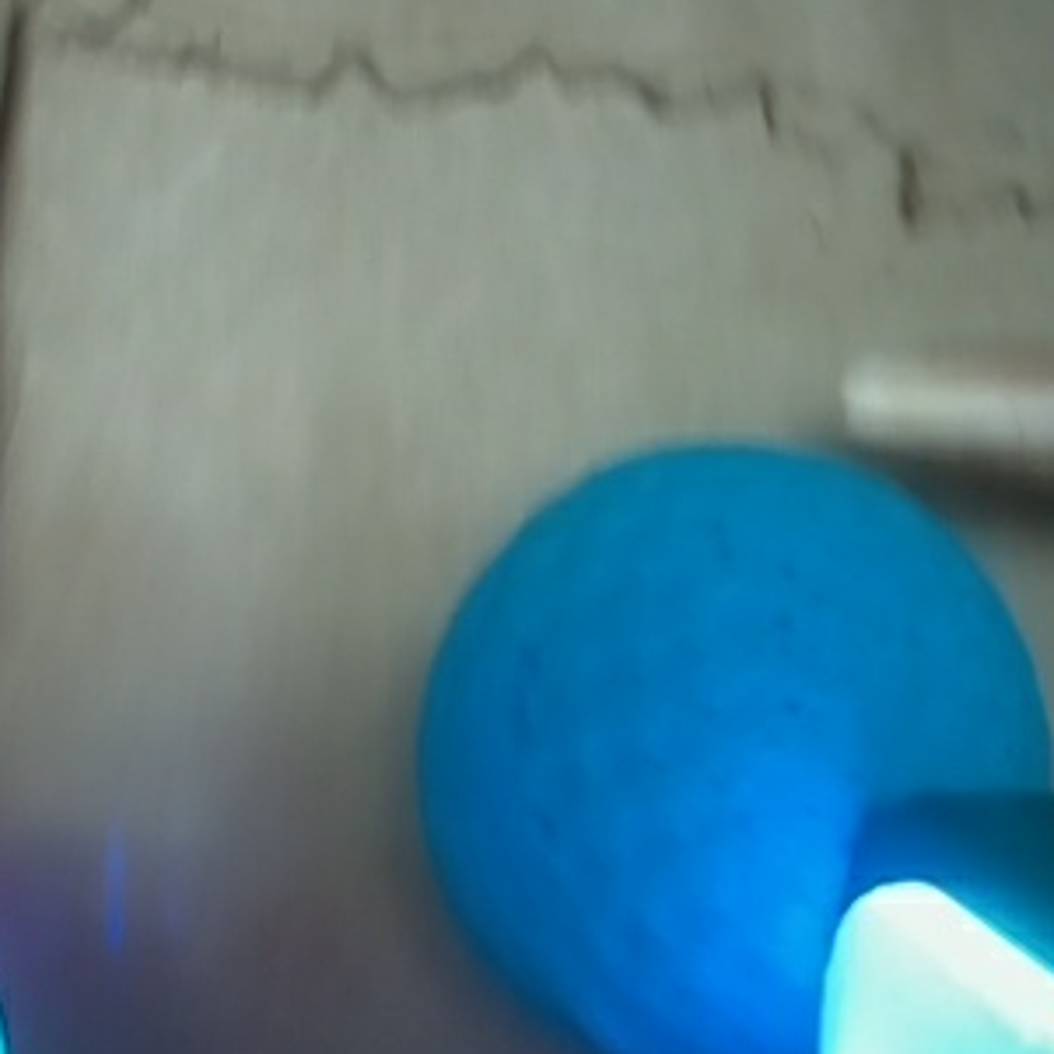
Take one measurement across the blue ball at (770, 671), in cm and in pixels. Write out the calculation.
Actual span ≈ 4.4 cm
Edges: (513, 982), (911, 502)
Apparent span = sqrt((911 - 513)^2 + (982 - 502)^2) = 624 px
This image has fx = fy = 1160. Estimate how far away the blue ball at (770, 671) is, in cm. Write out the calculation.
Distance = focal length * actual span / apparent span = 1160 * 4.4 / 624 = 8.2 cm
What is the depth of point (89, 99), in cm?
8.8
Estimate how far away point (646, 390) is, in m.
0.092
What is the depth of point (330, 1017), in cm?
8.9
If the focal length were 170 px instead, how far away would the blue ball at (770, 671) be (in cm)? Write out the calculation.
Distance = focal length * actual span / apparent span = 170 * 4.4 / 624 = 1.2 cm
